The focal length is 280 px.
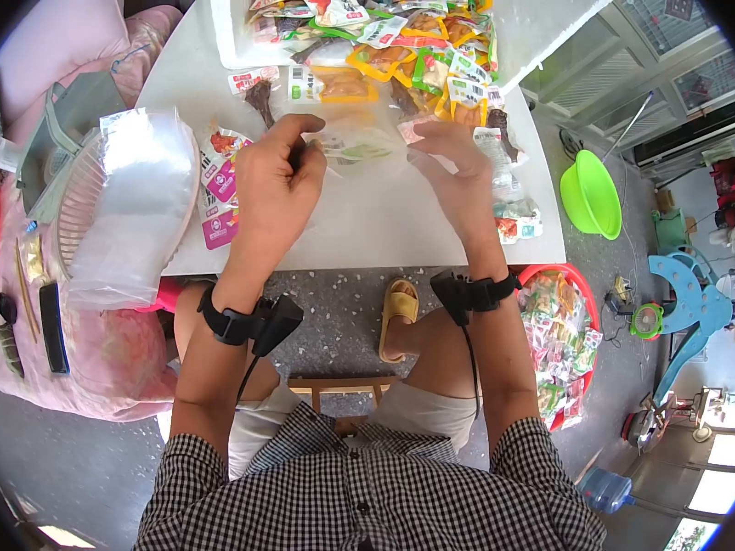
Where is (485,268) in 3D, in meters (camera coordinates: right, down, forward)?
(0.124, -0.008, 0.278)

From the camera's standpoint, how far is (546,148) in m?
1.104

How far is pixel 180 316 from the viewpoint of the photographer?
305mm

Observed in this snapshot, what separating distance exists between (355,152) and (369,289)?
58.9cm

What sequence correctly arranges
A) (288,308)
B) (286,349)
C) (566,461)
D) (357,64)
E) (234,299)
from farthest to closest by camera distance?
(566,461) > (286,349) > (357,64) > (288,308) > (234,299)

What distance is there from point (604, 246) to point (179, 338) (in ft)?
6.166

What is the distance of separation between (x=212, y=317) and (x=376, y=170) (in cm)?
28.8

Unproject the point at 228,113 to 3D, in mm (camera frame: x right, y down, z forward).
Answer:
(-201, -234, 320)

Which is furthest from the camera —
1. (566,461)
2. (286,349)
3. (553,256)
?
(566,461)

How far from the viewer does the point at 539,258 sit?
1.479 ft

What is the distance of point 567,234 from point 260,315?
56.20 inches

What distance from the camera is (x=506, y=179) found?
0.419m

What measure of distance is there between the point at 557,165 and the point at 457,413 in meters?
1.353

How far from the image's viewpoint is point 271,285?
0.776 metres

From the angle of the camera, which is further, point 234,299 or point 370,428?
point 370,428

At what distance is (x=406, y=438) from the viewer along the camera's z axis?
38.0cm

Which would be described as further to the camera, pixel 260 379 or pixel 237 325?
pixel 260 379

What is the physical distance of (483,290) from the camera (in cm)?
29.0

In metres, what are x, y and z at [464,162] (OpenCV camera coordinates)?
(0.094, -0.110, 0.247)

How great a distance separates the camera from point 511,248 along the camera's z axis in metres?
0.437

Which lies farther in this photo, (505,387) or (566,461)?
(566,461)

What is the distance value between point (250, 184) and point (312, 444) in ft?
1.193

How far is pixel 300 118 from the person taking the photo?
18.9 centimetres
